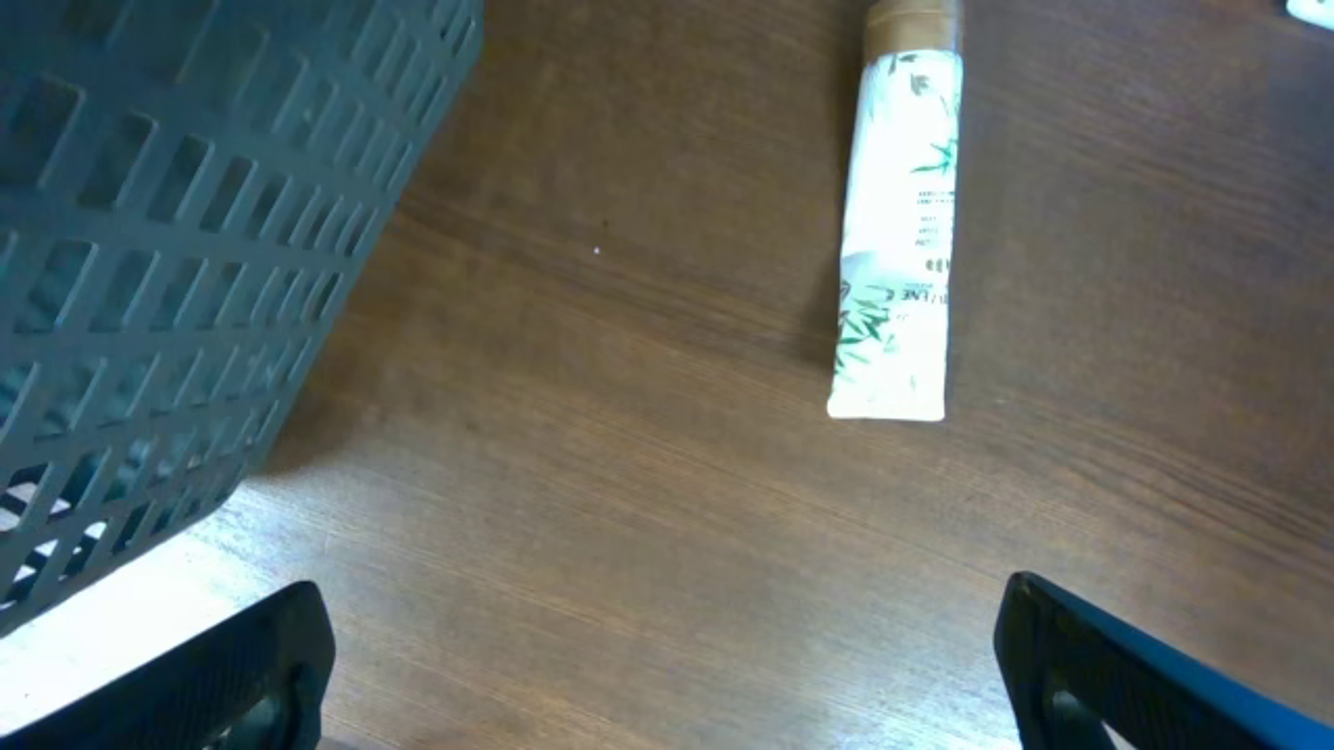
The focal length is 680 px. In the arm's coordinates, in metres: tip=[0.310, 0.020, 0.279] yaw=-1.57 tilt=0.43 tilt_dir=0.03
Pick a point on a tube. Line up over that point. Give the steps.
Tube: pixel (905, 144)
Going straight down, the gripper lands at: (675, 423)
Gap right in the image ≈ 0.112 m
Gap up in the image ≈ 0.141 m
Image right, in the arm's axes = (cos(yaw), sin(yaw)) = (cos(-1.57), sin(-1.57)) = (0.001, -1.000)
Image up, in the arm's axes = (-sin(yaw), cos(yaw)) = (1.000, 0.001)
Move = gap right · image right + gap up · image up = 0.112 · (0.001, -1.000) + 0.141 · (1.000, 0.001) = (0.141, -0.112) m
New position = tip + move = (0.310, 0.020) + (0.141, -0.112) = (0.451, -0.092) m
Distance to move = √(0.141² + (-0.112)²) = 0.180 m
Lined up to begin with (within 0.02 m)? 0.180 ≥ 0.02, so no
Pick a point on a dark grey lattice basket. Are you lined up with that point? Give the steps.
Dark grey lattice basket: pixel (219, 123)
Going straight down, the gripper lands at: (675, 423)
Gap right in the image ≈ -0.135 m
Gap up in the image ≈ 0.105 m
Image right, in the arm's axes = (cos(yaw), sin(yaw)) = (cos(-1.57), sin(-1.57)) = (0.001, -1.000)
Image up, in the arm's axes = (-sin(yaw), cos(yaw)) = (1.000, 0.001)
Move = gap right · image right + gap up · image up = -0.135 · (0.001, -1.000) + 0.105 · (1.000, 0.001) = (0.105, 0.135) m
New position = tip + move = (0.310, 0.020) + (0.105, 0.135) = (0.415, 0.155) m
Distance to move = √(0.105² + 0.135²) = 0.171 m
Lined up (within 0.02 m)? 0.171 ≥ 0.02, so no
